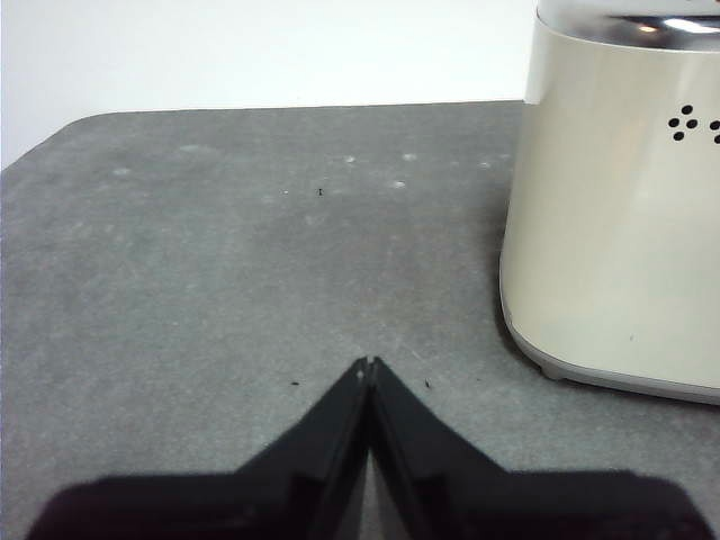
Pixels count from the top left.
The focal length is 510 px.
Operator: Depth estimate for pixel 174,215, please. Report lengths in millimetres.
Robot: 445
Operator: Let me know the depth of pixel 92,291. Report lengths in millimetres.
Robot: 352
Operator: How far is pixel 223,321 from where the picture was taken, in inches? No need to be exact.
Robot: 13
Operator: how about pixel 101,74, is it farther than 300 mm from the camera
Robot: Yes
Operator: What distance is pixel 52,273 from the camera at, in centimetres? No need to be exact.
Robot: 37
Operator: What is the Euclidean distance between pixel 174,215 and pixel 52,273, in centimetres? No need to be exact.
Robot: 11
